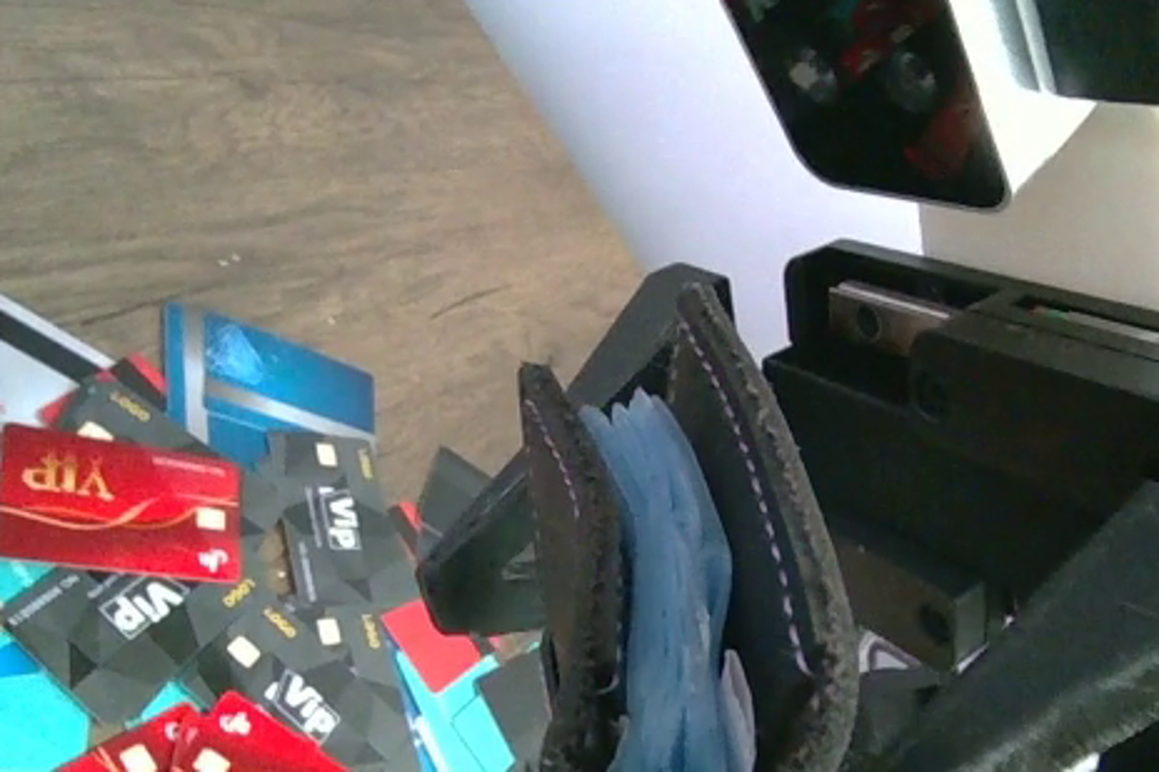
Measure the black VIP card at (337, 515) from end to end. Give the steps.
Actual size ≈ 8.5 cm
Edges: (319, 434), (359, 605)
Apparent size = √((359 − 319)² + (605 − 434)²) = 176 px
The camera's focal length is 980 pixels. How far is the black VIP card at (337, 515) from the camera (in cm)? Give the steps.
Depth = focal length × actual size ÷ apparent size = 980 × 8.5 ÷ 176 = 47.3 cm
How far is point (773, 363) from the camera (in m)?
0.191
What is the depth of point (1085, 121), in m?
0.136
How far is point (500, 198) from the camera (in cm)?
65.3
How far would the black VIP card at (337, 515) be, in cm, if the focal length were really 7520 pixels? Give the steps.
Depth = focal length × actual size ÷ apparent size = 7520 × 8.5 ÷ 176 = 363.2 cm
